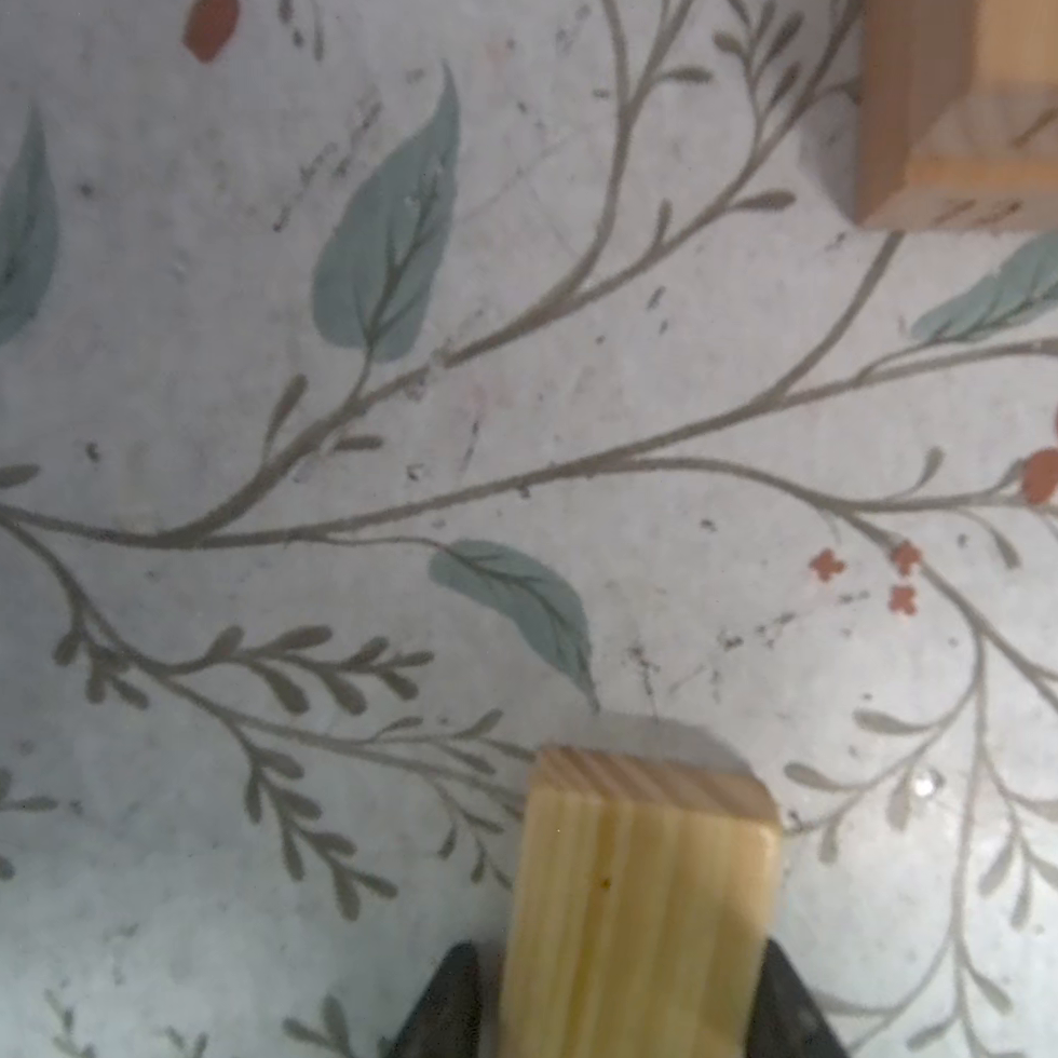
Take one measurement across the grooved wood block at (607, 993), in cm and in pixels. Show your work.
Physical span ≈ 2.8 cm
Edge pixels: (503, 979), (749, 1012)
Span in the image = √((749 - 503)² + (1012 - 979)²) = 248 px
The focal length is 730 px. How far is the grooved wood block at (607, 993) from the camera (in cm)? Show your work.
Distance from the camera = focal length · physical span / span in the image = 730 · 2.8 / 248 = 8.2 cm
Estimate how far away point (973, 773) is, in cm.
9.6
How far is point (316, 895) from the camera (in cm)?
9.7
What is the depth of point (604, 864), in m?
0.080
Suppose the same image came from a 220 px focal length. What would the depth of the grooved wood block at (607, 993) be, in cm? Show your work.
Distance from the camera = focal length · physical span / span in the image = 220 · 2.8 / 248 = 2.5 cm
